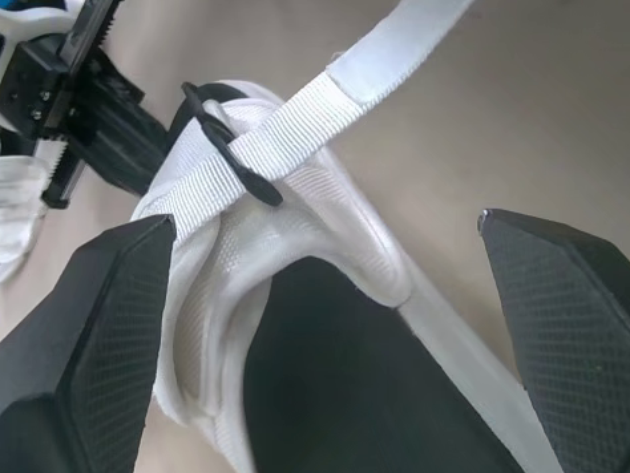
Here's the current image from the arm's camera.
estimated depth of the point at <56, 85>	23 cm.
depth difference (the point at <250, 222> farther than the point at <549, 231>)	6 cm.
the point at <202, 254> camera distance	14 cm.
